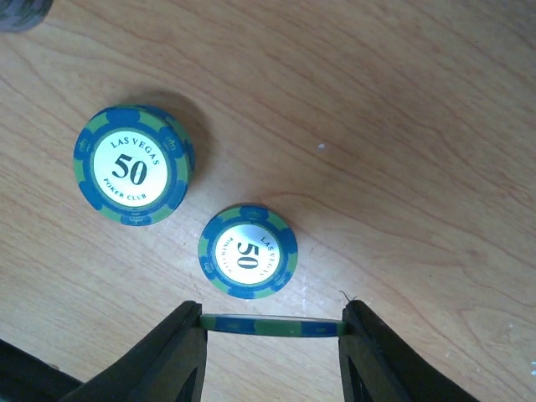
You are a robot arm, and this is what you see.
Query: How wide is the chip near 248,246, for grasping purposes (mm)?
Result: 39mm.
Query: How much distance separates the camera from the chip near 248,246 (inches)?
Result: 5.1in.
